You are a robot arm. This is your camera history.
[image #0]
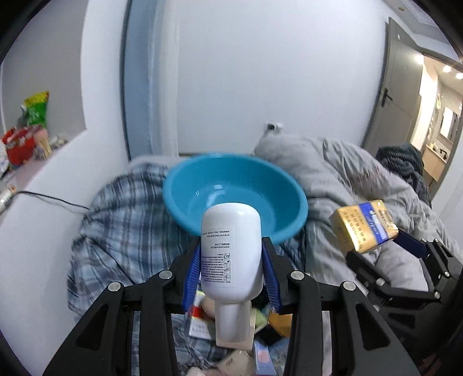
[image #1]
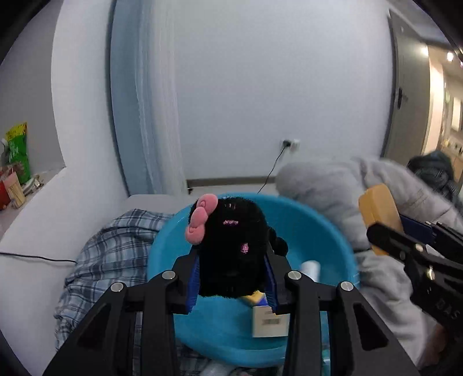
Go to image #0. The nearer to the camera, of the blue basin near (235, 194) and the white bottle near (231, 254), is the white bottle.
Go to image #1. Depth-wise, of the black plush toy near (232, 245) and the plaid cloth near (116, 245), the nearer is the black plush toy.
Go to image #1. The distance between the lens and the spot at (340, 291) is 62 millimetres.
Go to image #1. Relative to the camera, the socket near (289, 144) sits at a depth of 1292 millimetres.
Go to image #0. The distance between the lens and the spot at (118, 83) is 585 millimetres.
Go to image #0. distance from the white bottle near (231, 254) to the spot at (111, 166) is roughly 795 millimetres
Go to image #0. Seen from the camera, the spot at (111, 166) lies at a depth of 659 millimetres.
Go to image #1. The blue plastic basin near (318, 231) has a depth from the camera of 330 millimetres.
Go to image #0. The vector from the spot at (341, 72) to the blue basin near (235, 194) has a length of 1606 millimetres.
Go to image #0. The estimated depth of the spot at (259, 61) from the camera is 1076 millimetres.
